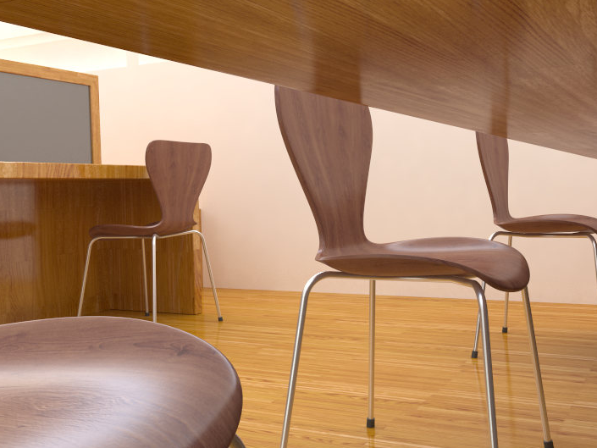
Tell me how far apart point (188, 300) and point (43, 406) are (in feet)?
8.65

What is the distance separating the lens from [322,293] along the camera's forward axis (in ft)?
11.9

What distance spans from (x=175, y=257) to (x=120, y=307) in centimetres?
38

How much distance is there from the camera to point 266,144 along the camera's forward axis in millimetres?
3758

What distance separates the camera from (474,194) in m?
3.29

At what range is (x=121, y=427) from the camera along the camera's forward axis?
0.43m

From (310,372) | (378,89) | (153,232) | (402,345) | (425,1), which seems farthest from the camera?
(153,232)

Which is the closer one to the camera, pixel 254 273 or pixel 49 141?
pixel 49 141

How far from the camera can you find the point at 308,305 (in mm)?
3262

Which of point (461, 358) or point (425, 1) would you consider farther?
point (461, 358)

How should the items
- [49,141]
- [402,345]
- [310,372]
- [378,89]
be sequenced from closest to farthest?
[378,89], [310,372], [402,345], [49,141]

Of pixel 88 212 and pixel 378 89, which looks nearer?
pixel 378 89

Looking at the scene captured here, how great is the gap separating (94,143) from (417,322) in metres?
1.57

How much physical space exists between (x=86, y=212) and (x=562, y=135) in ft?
8.32

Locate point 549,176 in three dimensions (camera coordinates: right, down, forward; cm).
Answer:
(105, -20, 314)

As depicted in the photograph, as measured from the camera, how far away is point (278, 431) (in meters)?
1.56

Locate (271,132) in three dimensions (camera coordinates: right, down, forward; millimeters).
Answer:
(-135, -456, 3741)

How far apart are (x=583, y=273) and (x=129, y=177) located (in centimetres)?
186

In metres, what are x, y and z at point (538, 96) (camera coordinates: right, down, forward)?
(0.17, -0.09, 0.52)

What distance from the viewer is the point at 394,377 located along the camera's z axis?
198 centimetres

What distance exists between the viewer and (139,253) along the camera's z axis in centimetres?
319

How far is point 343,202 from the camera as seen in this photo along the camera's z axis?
137cm

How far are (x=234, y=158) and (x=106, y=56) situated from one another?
4.06 ft
